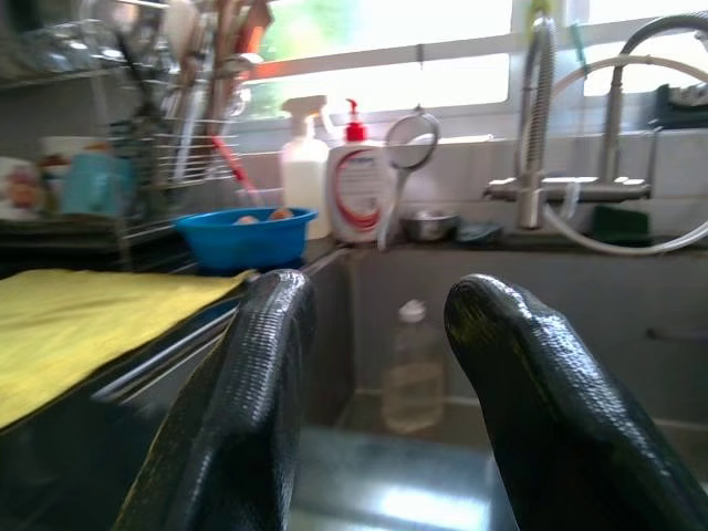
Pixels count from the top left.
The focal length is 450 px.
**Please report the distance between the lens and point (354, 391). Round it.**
roughly 62 cm

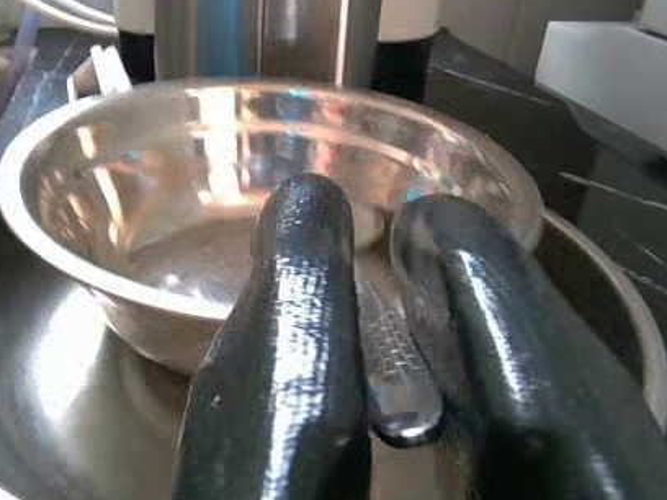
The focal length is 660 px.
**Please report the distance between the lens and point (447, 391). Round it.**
roughly 7 cm

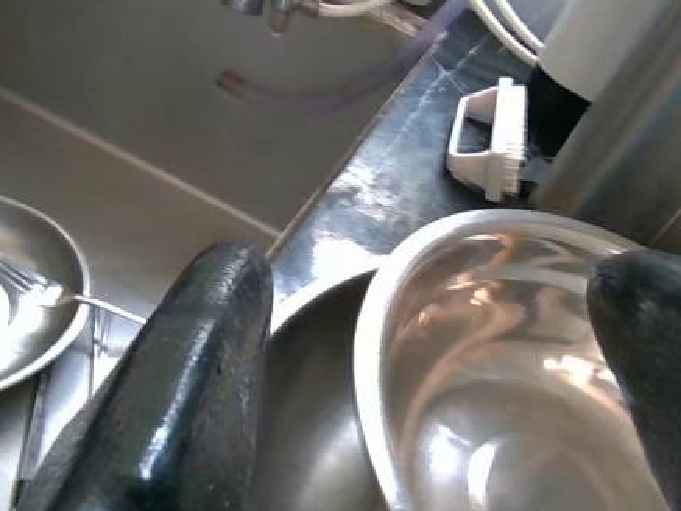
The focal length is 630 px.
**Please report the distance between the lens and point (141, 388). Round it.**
roughly 6 cm

